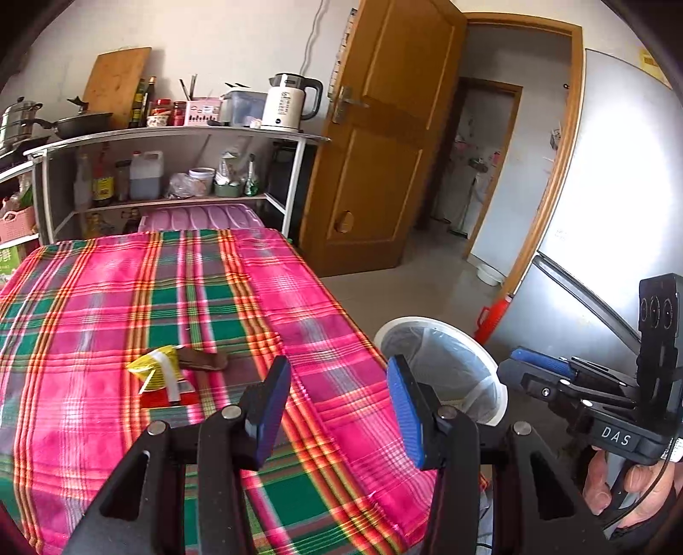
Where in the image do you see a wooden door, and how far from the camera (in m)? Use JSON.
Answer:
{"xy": [384, 141], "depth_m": 1.135}

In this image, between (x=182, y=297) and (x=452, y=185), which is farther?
(x=452, y=185)

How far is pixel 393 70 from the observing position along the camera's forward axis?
89.4cm

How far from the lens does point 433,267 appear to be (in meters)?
2.033

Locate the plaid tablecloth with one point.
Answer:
(107, 299)

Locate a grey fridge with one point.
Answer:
[598, 214]

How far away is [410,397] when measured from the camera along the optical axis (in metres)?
0.085

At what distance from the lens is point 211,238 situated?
43.8cm

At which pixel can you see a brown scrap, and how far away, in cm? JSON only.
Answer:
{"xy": [201, 360], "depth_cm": 22.1}

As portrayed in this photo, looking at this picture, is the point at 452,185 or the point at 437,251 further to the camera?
the point at 452,185

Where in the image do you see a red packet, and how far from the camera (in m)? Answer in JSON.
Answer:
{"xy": [171, 397], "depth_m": 0.175}

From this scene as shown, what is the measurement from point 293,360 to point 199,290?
6.45 inches

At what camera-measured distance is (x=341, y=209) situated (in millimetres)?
1251

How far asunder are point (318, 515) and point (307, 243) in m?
1.200

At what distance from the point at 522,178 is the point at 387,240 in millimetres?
1551

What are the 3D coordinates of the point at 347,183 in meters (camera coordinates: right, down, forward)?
(0.046, -0.526, 1.178)

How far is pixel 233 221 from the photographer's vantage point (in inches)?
40.47

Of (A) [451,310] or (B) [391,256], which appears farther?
(B) [391,256]

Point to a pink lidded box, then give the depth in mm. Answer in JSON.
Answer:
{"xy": [201, 218], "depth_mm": 978}

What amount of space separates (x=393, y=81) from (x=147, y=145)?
1.194 meters

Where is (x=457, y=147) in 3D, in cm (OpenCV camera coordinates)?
(151.6, -184.8, 269.1)

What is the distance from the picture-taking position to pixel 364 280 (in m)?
1.535

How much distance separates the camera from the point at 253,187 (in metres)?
1.144
